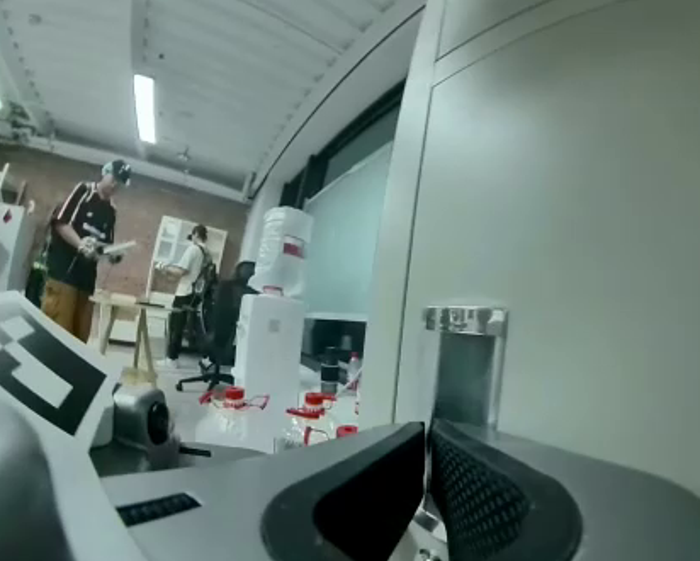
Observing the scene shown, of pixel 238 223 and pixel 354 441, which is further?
pixel 238 223

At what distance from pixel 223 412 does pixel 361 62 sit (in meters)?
2.252

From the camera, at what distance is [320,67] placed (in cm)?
202.0

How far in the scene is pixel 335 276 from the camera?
6.416ft

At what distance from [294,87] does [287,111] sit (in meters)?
0.374

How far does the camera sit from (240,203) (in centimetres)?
422.3

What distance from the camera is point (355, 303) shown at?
1.640m

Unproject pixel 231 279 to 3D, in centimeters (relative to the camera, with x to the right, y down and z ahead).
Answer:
(-96.5, -1.2, 213.0)

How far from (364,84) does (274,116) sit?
1.351 m

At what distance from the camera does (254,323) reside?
4.197 ft

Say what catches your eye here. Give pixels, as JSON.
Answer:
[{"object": "water dispenser", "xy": [276, 306]}]

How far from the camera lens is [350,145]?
2460 mm

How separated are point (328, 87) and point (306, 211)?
1.282 meters

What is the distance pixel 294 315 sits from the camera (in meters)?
1.384

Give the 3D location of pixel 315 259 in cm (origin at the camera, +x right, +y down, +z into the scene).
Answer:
(-31.6, -19.1, 239.2)

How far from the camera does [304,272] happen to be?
1482 millimetres

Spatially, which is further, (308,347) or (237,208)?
(237,208)

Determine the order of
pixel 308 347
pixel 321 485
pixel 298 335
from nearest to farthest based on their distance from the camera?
pixel 321 485 → pixel 298 335 → pixel 308 347
